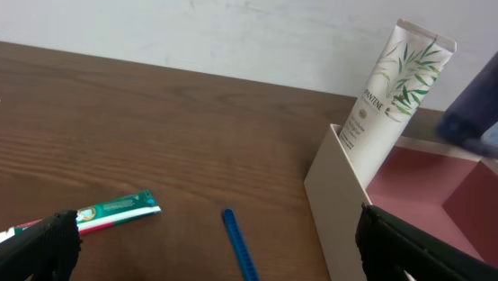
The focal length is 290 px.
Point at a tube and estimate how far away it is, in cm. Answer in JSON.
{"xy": [417, 52], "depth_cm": 23.4}
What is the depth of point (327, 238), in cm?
28.6
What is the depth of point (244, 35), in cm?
57.0
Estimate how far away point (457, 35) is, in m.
0.57
